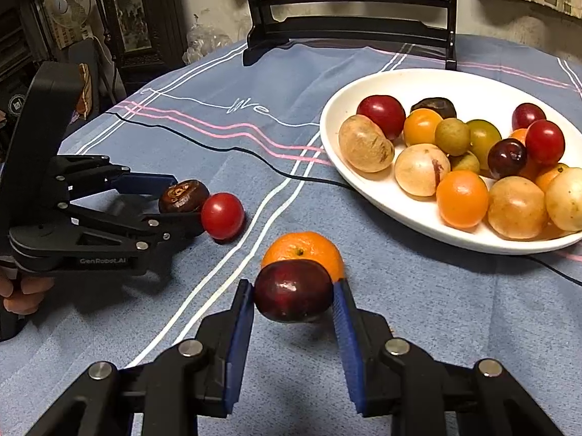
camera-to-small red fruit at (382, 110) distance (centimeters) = 23.6
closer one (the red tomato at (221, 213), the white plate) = red tomato
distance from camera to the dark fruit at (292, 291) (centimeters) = 11.0
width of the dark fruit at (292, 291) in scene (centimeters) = 3.0
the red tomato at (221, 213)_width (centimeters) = 3.0
